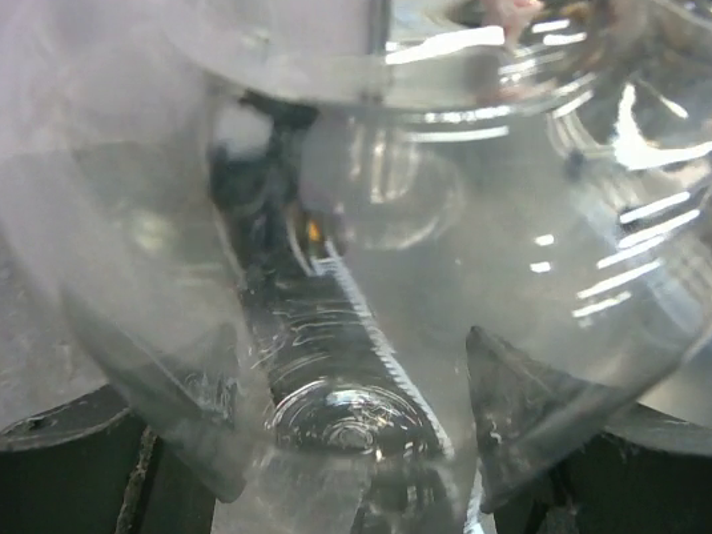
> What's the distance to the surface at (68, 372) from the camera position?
Roughly 49.5 cm
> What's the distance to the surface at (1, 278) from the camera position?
Roughly 56.3 cm
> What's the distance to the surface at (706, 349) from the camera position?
Roughly 53.8 cm
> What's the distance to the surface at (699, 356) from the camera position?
Roughly 53.2 cm
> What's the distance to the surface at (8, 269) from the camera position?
Roughly 57.1 cm
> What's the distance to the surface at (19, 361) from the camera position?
Roughly 50.0 cm
